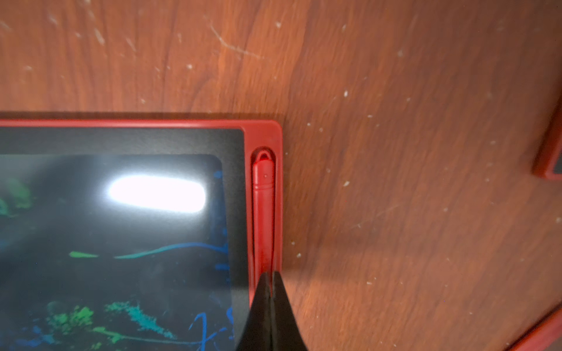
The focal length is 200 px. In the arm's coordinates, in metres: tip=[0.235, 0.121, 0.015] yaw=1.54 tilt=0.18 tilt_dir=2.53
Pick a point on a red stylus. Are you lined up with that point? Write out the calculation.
Red stylus: at (264, 212)
Where the gripper would land: (274, 274)
Error right in the image ≈ -0.005 m
Error up in the image ≈ 0.037 m
Image right, in the arm's axes = (cos(yaw), sin(yaw)) = (cos(1.54), sin(1.54)) = (0.031, 1.000)
Image up, in the arm's axes = (-sin(yaw), cos(yaw)) = (-1.000, 0.031)
Move = error right · image right + error up · image up = -0.005 · (0.031, 1.000) + 0.037 · (-1.000, 0.031) = (-0.037, -0.004) m
Target = tip + move = (0.235, 0.121) + (-0.037, -0.004) = (0.198, 0.117) m
Length of the move = √((-0.037)² + (-0.004)²) = 0.037 m
Lined up (within 0.02 m)? 0.037 ≥ 0.02, so no
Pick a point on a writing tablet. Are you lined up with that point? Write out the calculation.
Writing tablet: at (122, 227)
Where the gripper would land: (274, 274)
Error right in the image ≈ -0.066 m
Error up in the image ≈ 0.030 m
Image right, in the arm's axes = (cos(yaw), sin(yaw)) = (cos(1.54), sin(1.54)) = (0.031, 1.000)
Image up, in the arm's axes = (-sin(yaw), cos(yaw)) = (-1.000, 0.031)
Move = error right · image right + error up · image up = -0.066 · (0.031, 1.000) + 0.030 · (-1.000, 0.031) = (-0.032, -0.065) m
Target = tip + move = (0.235, 0.121) + (-0.032, -0.065) = (0.203, 0.056) m
Length of the move = √((-0.032)² + (-0.065)²) = 0.072 m
Lined up (within 0.02 m)? 0.072 ≥ 0.02, so no
